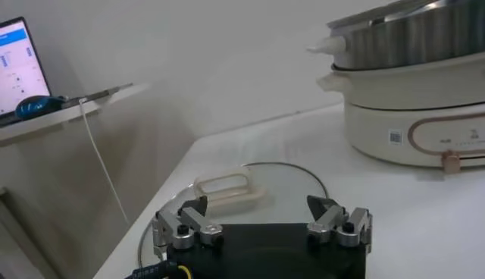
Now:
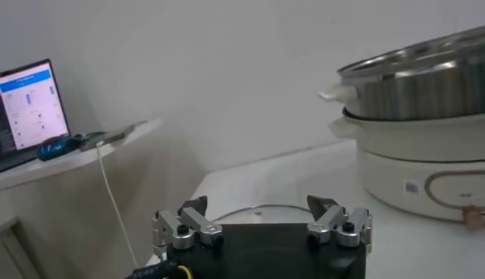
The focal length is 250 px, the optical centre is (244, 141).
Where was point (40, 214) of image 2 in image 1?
[29, 184]
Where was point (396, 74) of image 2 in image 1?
[386, 18]
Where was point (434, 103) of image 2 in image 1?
[422, 47]
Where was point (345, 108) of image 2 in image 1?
[334, 63]
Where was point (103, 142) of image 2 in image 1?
[86, 99]
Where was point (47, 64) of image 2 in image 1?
[21, 23]
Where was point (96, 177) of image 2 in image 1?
[84, 144]
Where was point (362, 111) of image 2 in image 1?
[350, 63]
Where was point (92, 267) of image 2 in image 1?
[85, 234]
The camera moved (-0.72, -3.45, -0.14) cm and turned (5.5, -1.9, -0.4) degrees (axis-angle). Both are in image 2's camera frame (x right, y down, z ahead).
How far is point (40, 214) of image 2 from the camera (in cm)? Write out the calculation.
Same point in image 1: (29, 184)
Lens distortion: small
With the camera's turn undone = (29, 184) rotated by (-5.5, 1.9, 0.4) degrees = (38, 206)
Shift in y = 206 − 214 = -8 px, too small to triangulate
Depth ≈ 97.2 cm
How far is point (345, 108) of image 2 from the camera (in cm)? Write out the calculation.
Same point in image 1: (334, 63)
Lens distortion: small
With the camera's turn undone = (334, 63) rotated by (-5.5, 1.9, 0.4) degrees = (342, 88)
Shift in y = 88 − 108 = -20 px
Pixels from centre = 88 − 141 = -53 px
Depth = (focal length × move down − pixels from centre × move ahead) / shift = (250 × (-3.45) − (-53) × (-0.14)) / (-20) = (-862.5 − 7.42) / (-20) = -869.92 / (-20) = 43.5 cm
